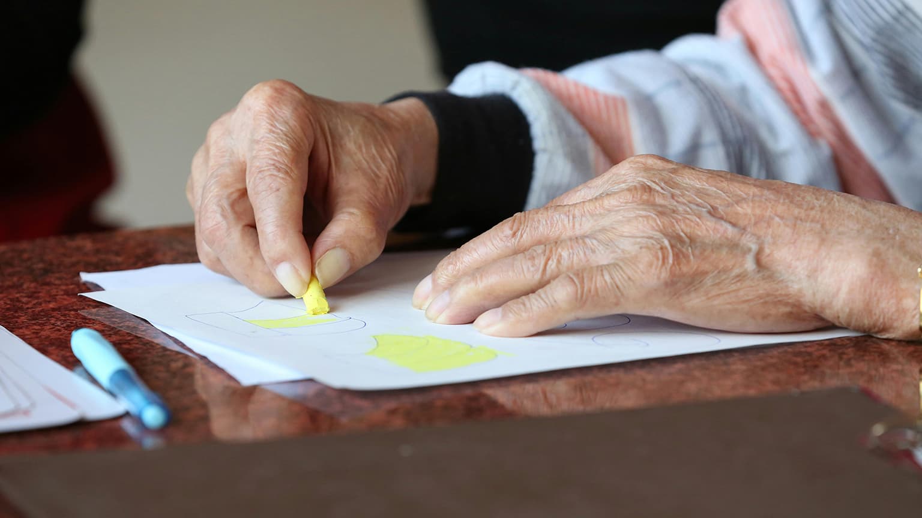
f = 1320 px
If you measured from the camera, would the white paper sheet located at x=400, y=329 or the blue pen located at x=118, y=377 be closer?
the blue pen
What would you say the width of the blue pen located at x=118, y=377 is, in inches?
0.4 inches
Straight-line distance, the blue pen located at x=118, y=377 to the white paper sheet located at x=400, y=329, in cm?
11.8 centimetres
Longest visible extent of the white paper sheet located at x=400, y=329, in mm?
287 millimetres
